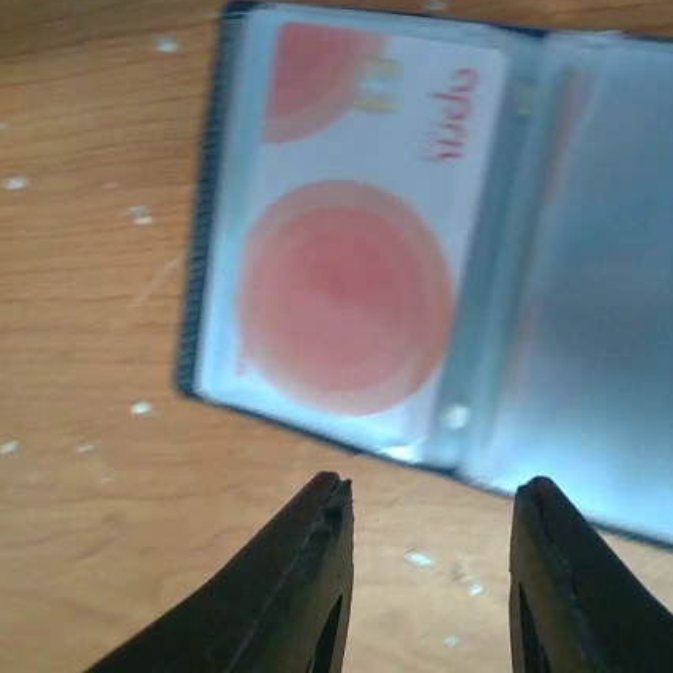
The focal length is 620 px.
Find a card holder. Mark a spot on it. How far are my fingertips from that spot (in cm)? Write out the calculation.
Where the fingertips would meet: at (438, 501), depth ≈ 9.6 cm
Card holder: at (526, 300), depth ≈ 12.7 cm
Forward = object depth − fingertip depth = 12.7 − 9.6 = 3.1 cm
Right of the fingertips ≈ 1.8 cm
Down from the fingertips ≈ -3.1 cm
Total distance = √(forward² + right² + down²) = √(3.1² + 1.8² + (-3.1)²) = 4.7 cm
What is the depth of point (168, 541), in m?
0.178
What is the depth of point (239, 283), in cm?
14.7
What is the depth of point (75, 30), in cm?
17.5
